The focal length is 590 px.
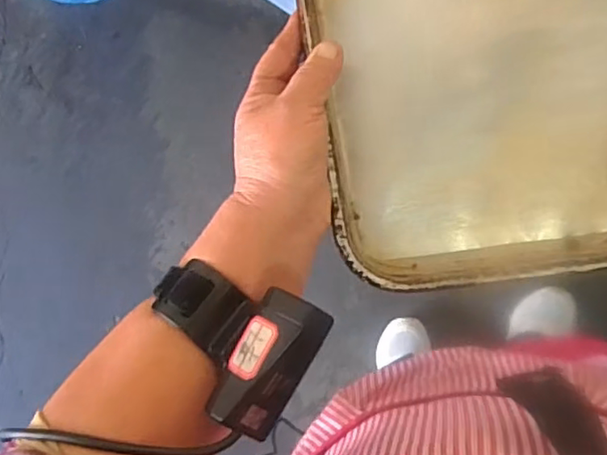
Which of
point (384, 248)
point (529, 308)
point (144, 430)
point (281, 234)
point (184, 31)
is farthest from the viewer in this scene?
point (184, 31)

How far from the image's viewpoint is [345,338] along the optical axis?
1.273 meters

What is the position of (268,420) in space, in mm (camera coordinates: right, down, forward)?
(-18, 93, 287)

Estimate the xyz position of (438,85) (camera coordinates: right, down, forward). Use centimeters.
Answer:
(8.3, -8.8, 37.6)

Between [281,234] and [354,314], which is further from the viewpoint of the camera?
[354,314]

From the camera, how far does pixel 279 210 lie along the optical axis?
12.46 inches

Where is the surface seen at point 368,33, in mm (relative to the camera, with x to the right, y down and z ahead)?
(40, -122, 376)

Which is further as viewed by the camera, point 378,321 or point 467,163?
point 378,321

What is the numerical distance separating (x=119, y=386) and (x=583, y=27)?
345mm

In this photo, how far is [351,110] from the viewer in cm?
38.2

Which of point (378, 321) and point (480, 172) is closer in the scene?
point (480, 172)

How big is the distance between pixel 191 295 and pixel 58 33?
4.369 ft

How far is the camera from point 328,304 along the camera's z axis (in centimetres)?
126.1

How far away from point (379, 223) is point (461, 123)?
8.0 cm

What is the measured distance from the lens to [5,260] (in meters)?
1.402

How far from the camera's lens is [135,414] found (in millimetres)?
287

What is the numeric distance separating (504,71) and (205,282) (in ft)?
0.755

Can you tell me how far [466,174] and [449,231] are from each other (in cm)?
3.7

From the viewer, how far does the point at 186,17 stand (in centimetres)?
134.4

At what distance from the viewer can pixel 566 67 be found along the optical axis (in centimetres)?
38.3

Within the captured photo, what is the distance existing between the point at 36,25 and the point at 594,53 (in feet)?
4.516

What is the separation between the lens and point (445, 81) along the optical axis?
1.236ft

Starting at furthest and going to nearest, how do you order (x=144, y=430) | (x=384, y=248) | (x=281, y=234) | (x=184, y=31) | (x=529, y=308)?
(x=184, y=31) > (x=529, y=308) > (x=384, y=248) > (x=281, y=234) > (x=144, y=430)
